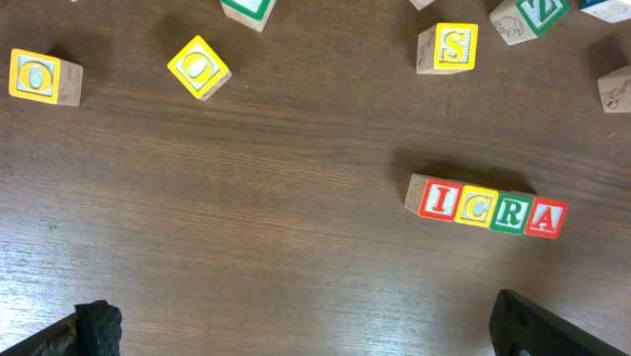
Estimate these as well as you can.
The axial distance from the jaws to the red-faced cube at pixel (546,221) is seven inches.
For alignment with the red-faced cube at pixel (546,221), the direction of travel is right.
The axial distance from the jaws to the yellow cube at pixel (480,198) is seven inches.
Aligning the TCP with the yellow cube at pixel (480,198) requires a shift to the right.
